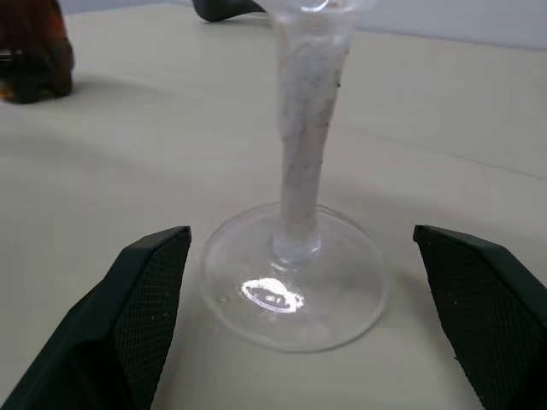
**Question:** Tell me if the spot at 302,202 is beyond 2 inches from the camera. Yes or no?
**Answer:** yes

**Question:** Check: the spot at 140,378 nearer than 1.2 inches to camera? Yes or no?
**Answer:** no

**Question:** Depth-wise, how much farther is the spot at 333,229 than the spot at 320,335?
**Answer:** 1.5 inches

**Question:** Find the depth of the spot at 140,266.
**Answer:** 2.7 inches

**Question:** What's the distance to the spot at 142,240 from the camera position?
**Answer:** 3.3 inches

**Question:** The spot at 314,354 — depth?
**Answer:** 4.0 inches

